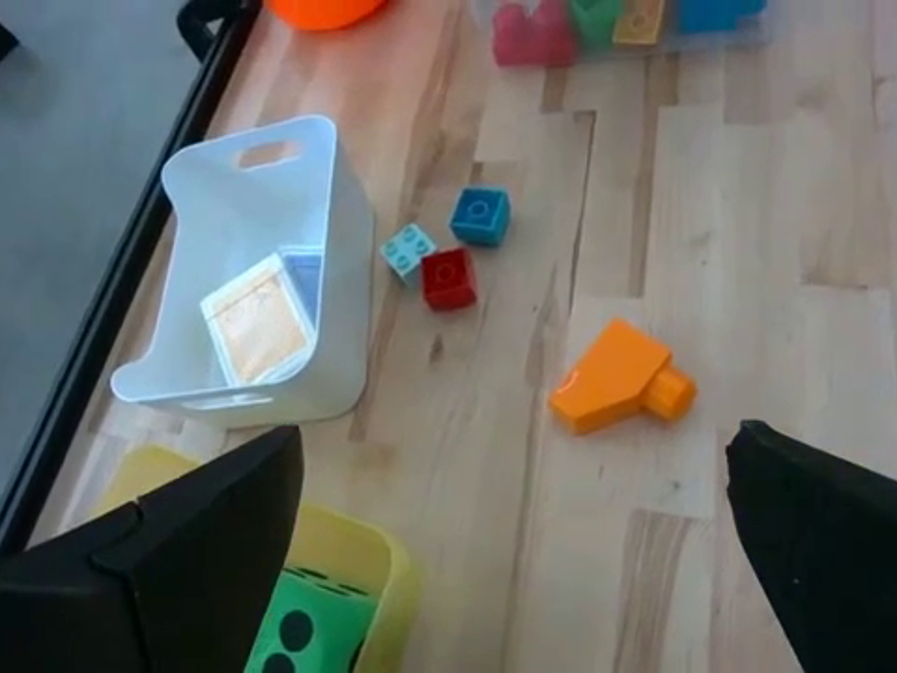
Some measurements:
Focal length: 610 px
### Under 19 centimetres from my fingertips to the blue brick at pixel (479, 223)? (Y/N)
N

